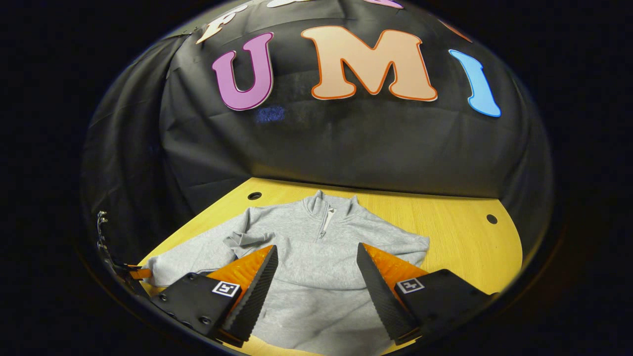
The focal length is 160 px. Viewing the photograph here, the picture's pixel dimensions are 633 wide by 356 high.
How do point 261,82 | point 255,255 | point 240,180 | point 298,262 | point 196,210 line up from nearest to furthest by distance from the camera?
point 255,255 < point 298,262 < point 261,82 < point 240,180 < point 196,210

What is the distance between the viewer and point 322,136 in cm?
49.2

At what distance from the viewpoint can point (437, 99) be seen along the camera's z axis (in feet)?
1.009

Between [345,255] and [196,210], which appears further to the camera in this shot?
[196,210]

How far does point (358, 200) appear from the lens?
0.483m

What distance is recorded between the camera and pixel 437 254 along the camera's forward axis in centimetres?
23.6

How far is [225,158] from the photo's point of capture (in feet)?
2.024

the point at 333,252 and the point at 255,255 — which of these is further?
the point at 333,252

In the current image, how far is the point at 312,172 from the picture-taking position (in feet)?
1.882

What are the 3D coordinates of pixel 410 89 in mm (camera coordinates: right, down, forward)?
(272, -306, 324)

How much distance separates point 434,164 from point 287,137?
50.5 centimetres

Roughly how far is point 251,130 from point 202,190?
0.502 meters

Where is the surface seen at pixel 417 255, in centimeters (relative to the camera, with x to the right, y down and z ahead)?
(19.3, 16.1, 22.9)

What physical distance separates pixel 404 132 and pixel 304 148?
33.2 cm

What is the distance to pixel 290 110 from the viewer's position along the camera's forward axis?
0.462 metres

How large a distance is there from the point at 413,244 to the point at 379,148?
32.7cm

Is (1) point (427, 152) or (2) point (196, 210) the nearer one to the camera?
(1) point (427, 152)

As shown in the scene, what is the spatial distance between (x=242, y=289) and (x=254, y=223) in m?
0.335

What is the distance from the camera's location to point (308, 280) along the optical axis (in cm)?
21.6

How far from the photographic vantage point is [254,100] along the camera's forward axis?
1.476ft

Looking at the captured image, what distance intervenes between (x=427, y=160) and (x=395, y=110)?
0.658 ft

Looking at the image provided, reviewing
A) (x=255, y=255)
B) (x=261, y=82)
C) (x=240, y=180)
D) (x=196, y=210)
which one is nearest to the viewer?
(x=255, y=255)

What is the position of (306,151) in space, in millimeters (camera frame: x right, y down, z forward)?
(-35, -119, 536)
